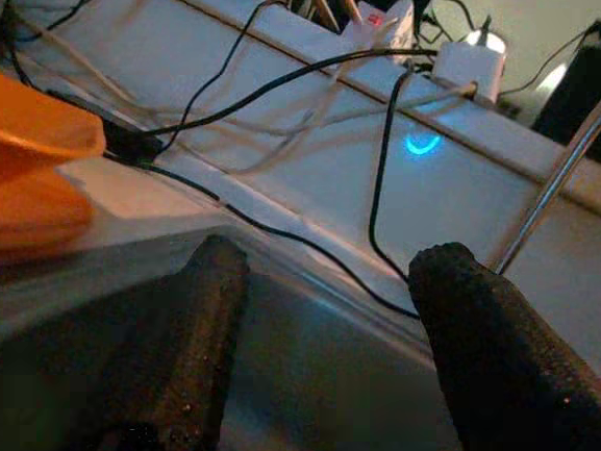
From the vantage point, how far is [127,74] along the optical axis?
0.521m

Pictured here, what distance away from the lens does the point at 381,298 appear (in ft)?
1.503

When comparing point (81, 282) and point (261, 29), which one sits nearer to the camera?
point (81, 282)

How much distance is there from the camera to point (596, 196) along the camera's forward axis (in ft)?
1.312

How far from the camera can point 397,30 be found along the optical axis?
1.464 feet

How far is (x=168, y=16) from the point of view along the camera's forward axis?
0.503 meters

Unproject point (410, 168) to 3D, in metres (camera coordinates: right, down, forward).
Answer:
(0.120, -0.062, 0.451)

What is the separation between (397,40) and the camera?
0.454m

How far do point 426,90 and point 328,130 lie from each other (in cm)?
11.4

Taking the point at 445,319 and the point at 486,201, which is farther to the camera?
the point at 486,201

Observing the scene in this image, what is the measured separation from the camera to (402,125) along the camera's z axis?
1.482 ft

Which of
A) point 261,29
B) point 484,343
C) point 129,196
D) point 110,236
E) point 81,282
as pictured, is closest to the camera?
point 484,343

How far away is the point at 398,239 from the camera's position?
18.05 inches

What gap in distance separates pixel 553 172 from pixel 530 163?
3.9 cm

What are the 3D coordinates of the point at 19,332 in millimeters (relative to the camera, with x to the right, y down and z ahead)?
(-119, 45, 176)

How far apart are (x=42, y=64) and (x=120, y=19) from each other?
4.94 inches

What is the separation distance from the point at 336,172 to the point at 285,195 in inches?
2.65

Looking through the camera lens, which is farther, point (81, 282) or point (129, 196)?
point (129, 196)

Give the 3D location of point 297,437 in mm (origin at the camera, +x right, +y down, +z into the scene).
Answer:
(-3, 204, 401)

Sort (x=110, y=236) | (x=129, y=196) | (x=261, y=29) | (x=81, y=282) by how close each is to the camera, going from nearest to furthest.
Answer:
(x=81, y=282)
(x=110, y=236)
(x=129, y=196)
(x=261, y=29)

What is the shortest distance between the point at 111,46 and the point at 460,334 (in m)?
0.579

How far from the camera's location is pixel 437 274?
90mm

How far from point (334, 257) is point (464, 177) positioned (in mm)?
164
